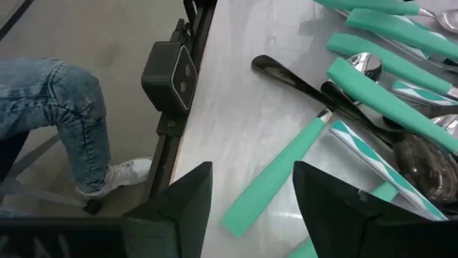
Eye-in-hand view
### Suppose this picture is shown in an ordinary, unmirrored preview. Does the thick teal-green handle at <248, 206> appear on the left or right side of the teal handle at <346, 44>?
Left

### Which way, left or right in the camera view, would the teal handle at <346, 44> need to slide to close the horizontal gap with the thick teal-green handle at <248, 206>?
Left

